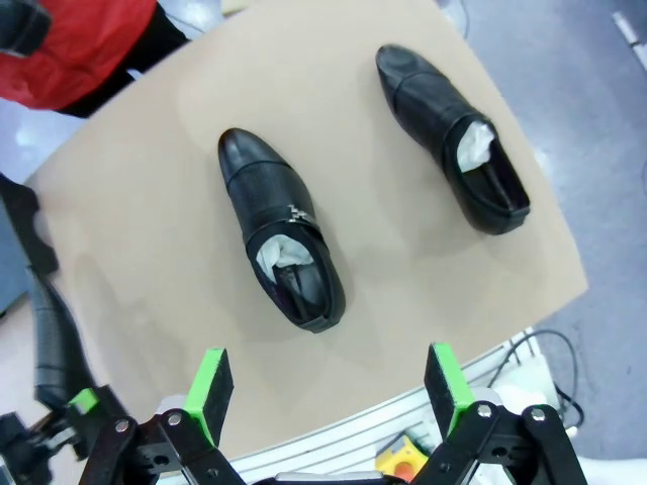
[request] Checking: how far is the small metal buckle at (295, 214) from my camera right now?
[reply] approximately 38.8 cm
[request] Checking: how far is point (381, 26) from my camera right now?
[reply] approximately 44.5 cm
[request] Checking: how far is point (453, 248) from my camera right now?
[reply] approximately 44.3 cm
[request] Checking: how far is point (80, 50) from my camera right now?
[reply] approximately 51.8 cm
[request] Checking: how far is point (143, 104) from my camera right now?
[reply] approximately 49.0 cm
